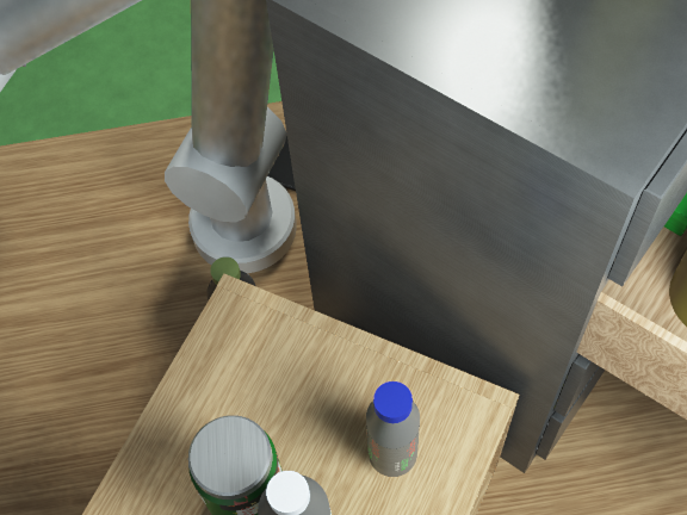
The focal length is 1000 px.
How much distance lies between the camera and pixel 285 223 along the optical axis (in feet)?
3.988

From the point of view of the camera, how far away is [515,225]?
706mm

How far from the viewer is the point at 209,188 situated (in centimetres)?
107.5

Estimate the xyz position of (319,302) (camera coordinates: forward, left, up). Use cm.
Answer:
(109.0, 2.7, -4.9)

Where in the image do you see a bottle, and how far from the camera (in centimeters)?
(392, 429), 78.1 centimeters

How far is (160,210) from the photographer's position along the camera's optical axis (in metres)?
1.274

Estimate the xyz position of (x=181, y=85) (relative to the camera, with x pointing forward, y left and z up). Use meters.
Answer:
(2.411, 0.391, 0.417)

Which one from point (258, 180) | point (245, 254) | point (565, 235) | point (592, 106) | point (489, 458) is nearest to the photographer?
point (592, 106)

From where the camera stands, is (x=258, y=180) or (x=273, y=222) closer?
(x=258, y=180)

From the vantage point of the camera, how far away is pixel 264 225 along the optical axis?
1203 millimetres

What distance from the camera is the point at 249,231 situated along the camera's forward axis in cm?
119.1

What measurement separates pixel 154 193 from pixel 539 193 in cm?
73.4

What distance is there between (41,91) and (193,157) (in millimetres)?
1509

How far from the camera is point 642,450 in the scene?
1.096m

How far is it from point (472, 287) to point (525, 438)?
0.253 metres

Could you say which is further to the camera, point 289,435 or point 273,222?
point 273,222

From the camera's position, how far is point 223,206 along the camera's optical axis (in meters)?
1.098

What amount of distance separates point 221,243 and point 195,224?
44 millimetres

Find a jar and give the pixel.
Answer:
[233, 470]
